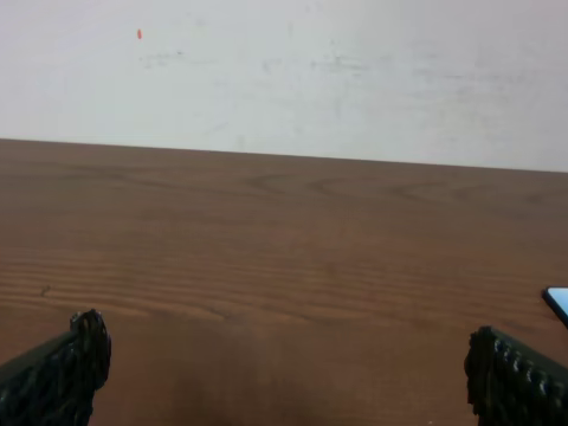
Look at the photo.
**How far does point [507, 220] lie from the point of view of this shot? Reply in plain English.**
Roughly 48.5 centimeters from the viewpoint.

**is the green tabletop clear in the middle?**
The middle is clear, but the tabletop is brown wood grain, not green.

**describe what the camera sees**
A wood-grain surface fills most of the view, with a scuffed white wall or panel behind it. Two dark gripper fingers poke in from the bottom corners, and a dark-edged object with a light blue face is partly visible at the right edge.

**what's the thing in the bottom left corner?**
a black, ridged gripper finger

